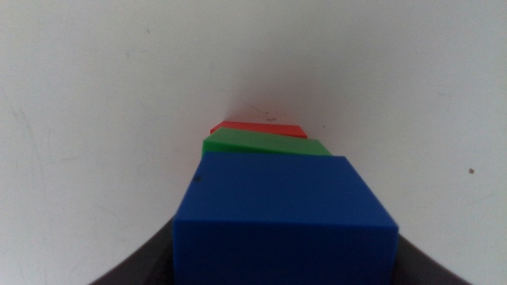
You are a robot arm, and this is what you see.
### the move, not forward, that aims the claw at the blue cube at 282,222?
1 millimeter right and 22 millimeters up, then it's aligned.

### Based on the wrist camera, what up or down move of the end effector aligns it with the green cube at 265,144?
About 16 millimeters up.

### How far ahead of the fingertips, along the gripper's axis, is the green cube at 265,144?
Approximately 44 millimeters.

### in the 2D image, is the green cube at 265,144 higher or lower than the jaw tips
The green cube at 265,144 is higher in the 2D image.

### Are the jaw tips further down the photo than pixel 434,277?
No.

